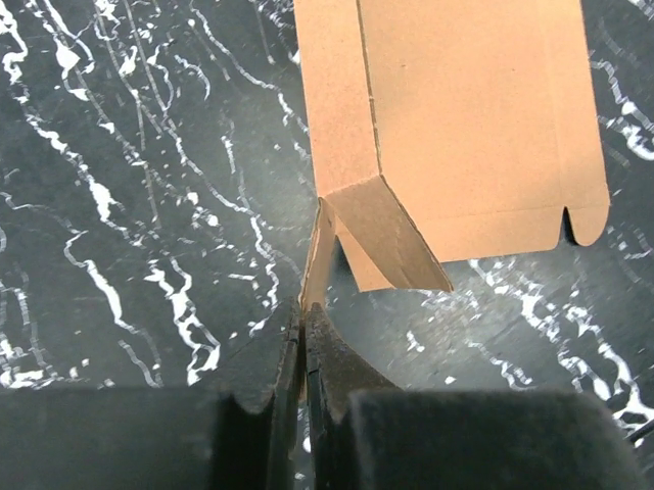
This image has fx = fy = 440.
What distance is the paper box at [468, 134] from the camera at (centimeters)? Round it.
30 cm
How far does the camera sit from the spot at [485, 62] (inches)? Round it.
12 in
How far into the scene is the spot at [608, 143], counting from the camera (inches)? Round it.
12 in
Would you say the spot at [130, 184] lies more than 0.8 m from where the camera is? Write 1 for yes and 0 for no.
0
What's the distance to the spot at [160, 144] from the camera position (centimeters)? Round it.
31 cm
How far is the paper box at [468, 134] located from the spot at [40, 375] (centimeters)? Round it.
35 cm
